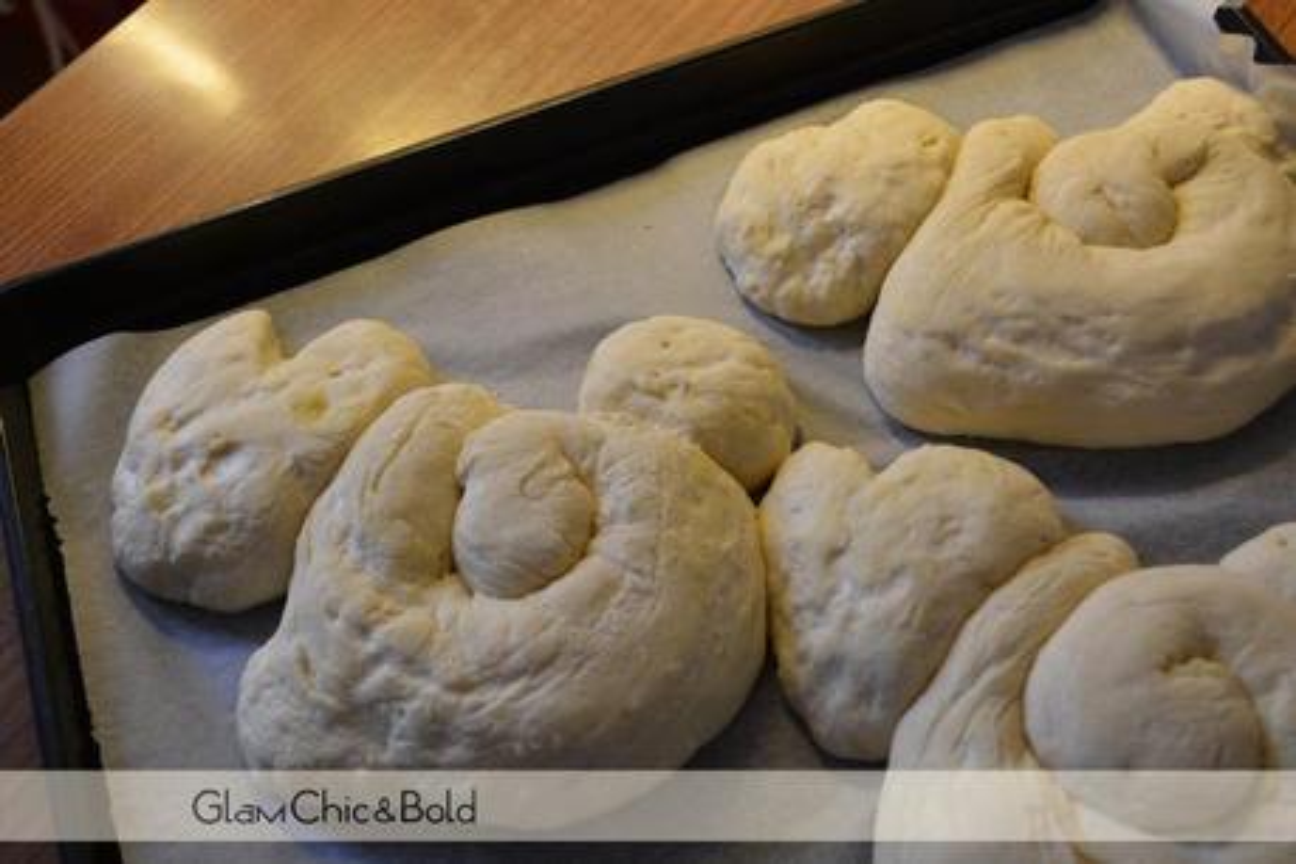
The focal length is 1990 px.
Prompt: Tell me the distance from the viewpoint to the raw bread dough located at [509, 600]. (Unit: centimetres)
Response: I'd say 47.8 centimetres.

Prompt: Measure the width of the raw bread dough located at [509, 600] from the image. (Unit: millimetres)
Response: That'd be about 125 millimetres.

